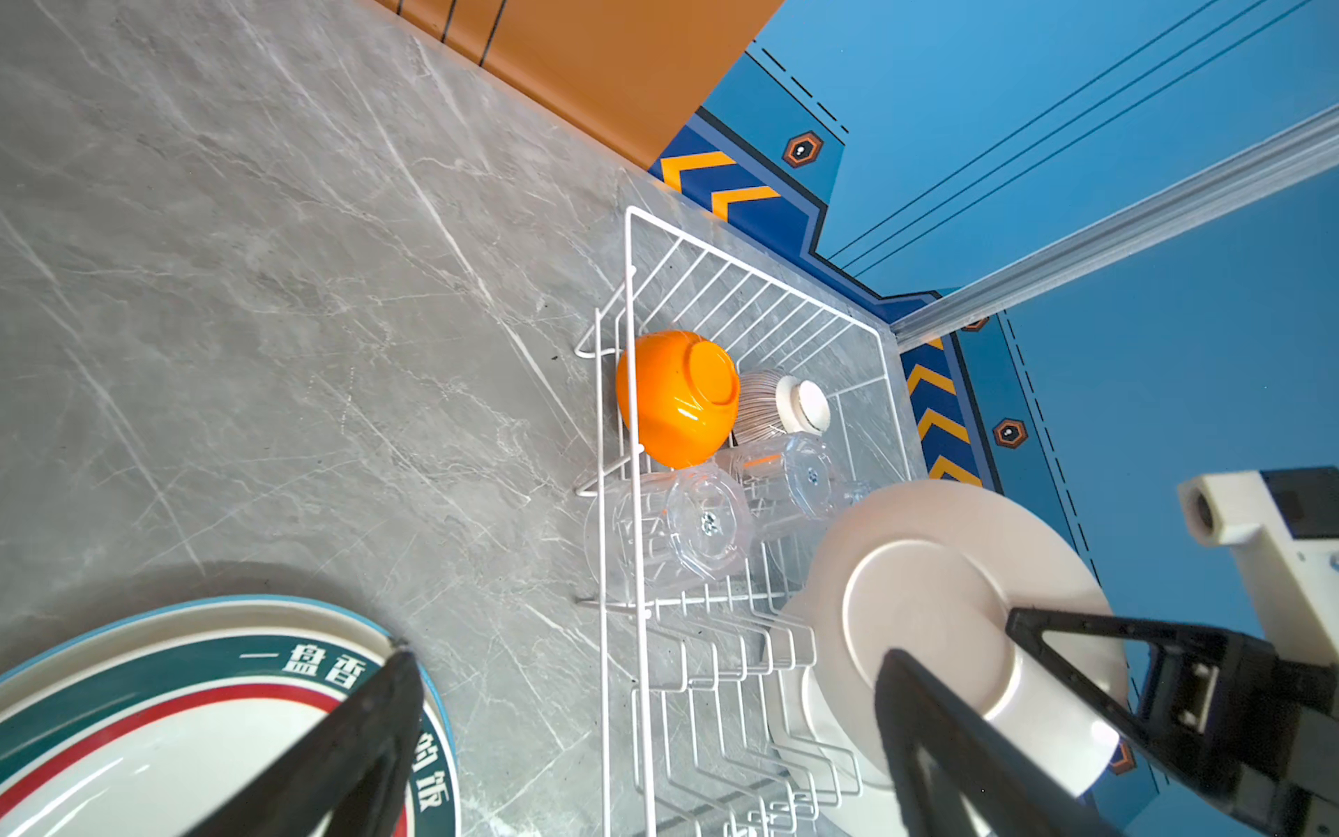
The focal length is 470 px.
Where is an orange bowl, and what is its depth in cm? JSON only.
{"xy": [685, 367], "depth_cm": 36.1}
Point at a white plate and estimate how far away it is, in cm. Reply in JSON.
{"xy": [932, 556], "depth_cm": 29.6}
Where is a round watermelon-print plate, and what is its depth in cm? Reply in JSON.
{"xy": [150, 713], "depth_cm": 19.0}
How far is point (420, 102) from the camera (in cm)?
38.3
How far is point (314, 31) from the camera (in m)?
0.346
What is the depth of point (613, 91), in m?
0.490
